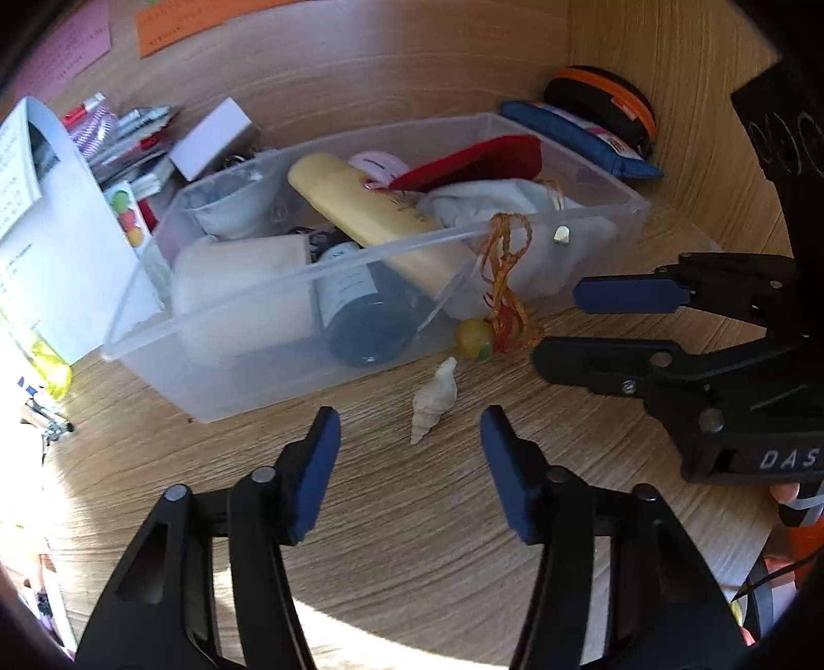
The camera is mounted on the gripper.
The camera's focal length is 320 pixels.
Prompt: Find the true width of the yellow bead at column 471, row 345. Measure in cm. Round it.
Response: about 2 cm

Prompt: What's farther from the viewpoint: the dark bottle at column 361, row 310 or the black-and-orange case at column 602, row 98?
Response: the black-and-orange case

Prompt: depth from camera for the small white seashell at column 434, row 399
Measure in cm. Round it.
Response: about 13 cm

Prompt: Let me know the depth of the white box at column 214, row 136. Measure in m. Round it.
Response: about 0.18 m

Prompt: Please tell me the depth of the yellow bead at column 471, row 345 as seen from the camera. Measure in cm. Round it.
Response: about 14 cm

